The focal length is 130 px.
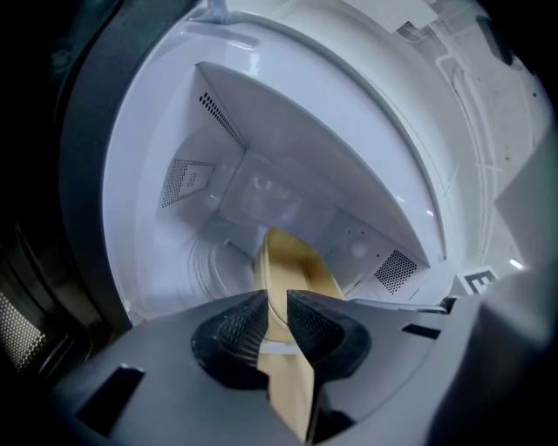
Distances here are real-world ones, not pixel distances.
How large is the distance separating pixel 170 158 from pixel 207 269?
6.14 inches

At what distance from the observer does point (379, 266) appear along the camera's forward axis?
0.197 meters

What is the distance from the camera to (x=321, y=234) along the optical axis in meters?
0.372

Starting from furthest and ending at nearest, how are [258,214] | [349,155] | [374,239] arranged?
1. [258,214]
2. [374,239]
3. [349,155]

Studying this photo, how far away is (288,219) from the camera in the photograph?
361mm

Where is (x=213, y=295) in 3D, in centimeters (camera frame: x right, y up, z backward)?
(-8.2, -8.9, -14.2)

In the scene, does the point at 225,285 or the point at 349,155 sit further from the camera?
the point at 225,285

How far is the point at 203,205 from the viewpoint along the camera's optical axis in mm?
251

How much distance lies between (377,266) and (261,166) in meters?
0.325

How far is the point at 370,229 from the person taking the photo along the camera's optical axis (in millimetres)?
246

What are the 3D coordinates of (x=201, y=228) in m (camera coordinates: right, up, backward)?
(-0.149, -0.009, -0.232)

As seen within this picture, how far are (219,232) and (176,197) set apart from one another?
127 mm

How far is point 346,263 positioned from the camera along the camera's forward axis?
0.863 ft

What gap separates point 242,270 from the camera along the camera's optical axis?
0.211 m

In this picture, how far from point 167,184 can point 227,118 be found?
0.091 meters

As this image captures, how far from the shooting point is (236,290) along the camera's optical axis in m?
0.170

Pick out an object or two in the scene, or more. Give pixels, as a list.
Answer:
- container (297,266)
- glass turntable (218,260)

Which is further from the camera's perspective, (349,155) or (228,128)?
(228,128)
